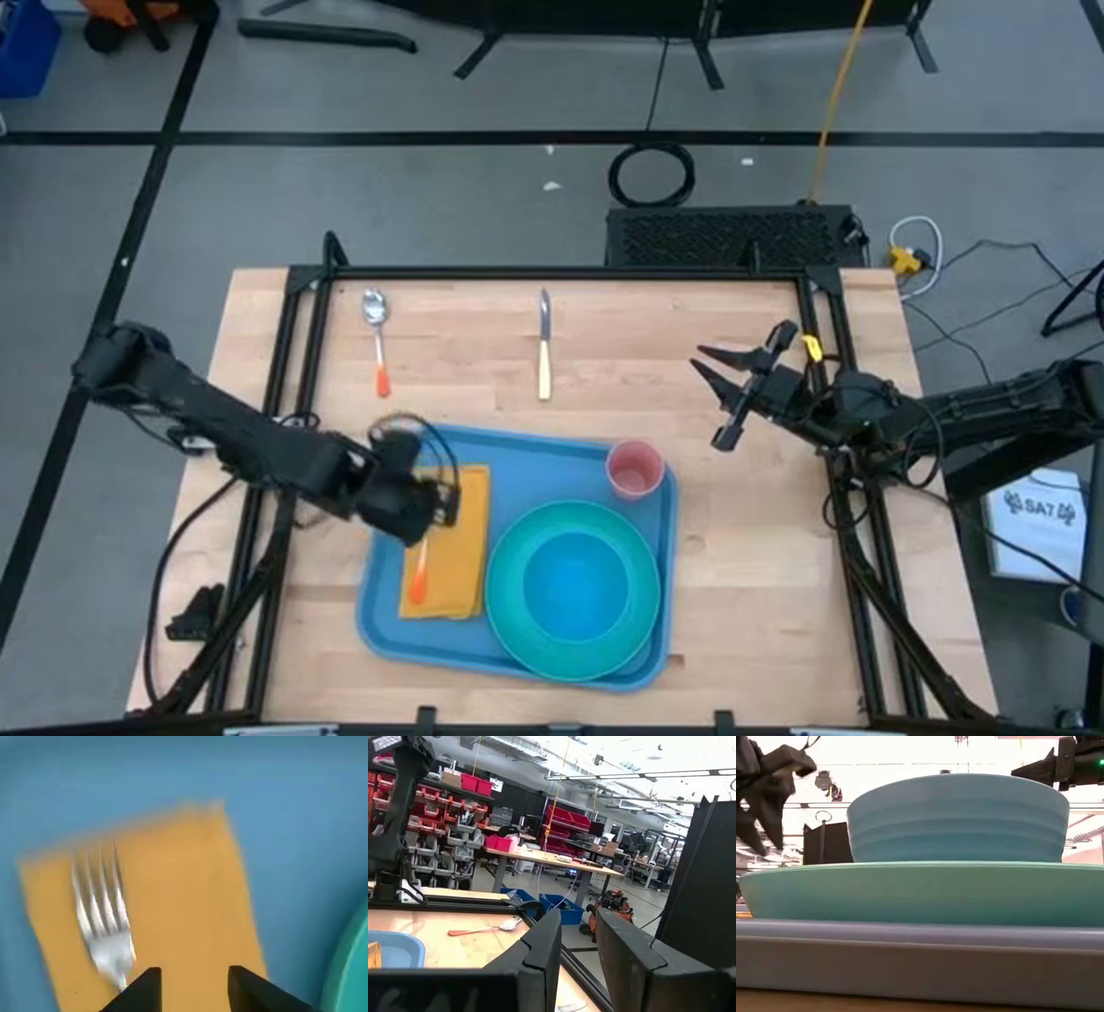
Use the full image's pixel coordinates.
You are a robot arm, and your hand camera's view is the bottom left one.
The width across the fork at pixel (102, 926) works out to 26 mm.
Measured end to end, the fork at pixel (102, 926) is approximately 74 mm.
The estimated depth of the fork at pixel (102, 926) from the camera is 176 mm.
